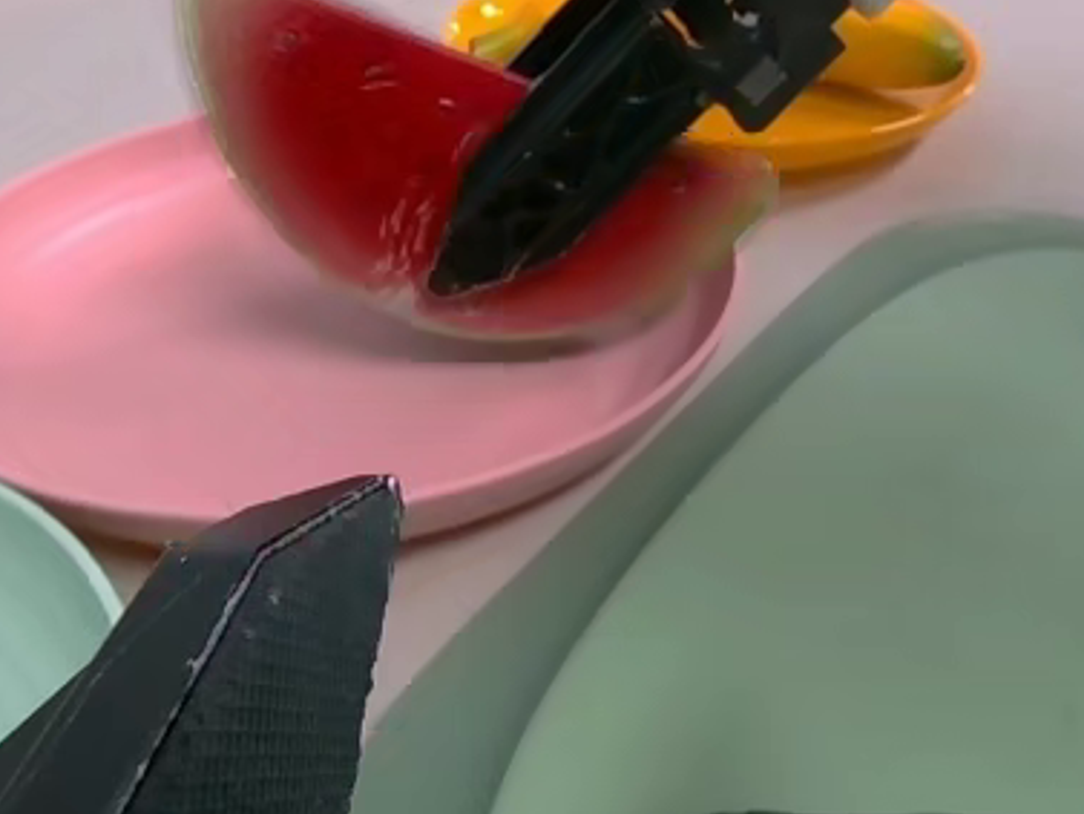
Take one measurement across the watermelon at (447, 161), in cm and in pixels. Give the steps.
Actual span ≈ 6.0 cm
Edge pixels: (391, 307), (485, 65)
Span in the image = √((485 − 391)² + (307 − 65)²) = 260 px
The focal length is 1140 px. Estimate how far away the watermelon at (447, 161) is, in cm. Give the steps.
Depth = focal length × actual span / span in the image = 1140 × 6.0 / 260 = 26.3 cm
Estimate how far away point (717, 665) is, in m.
0.20
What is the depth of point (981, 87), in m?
0.46
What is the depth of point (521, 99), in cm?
24.3
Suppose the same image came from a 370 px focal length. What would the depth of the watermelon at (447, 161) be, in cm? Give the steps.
Depth = focal length × actual span / span in the image = 370 × 6.0 / 260 = 8.5 cm
